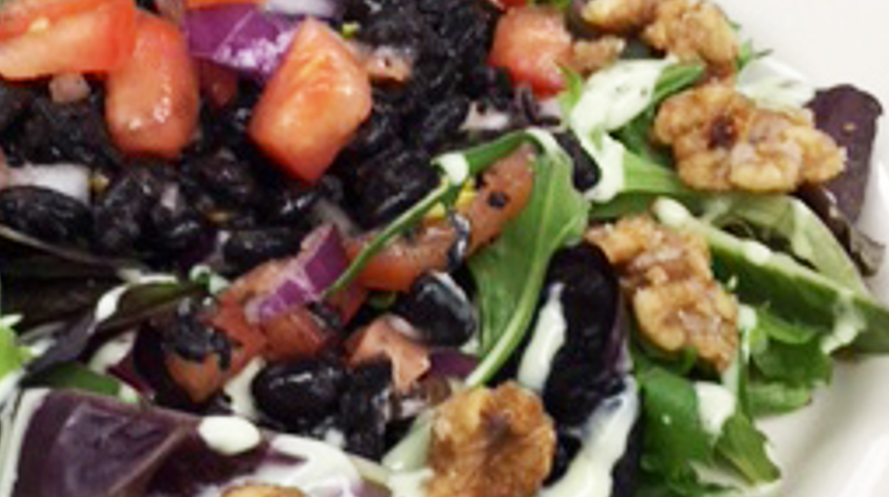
> need distance the tomato chunk seen at (313,103) to the diced tomato seen at (442,229)
No need to be exact.
~28 mm.
> Need to know how long the diced tomato seen at (442,229) is before moving on. No need to be exact.
~32 mm.
> open gripper how much for the tomato chunk seen at (313,103)? No need to be exact.
~16 mm.
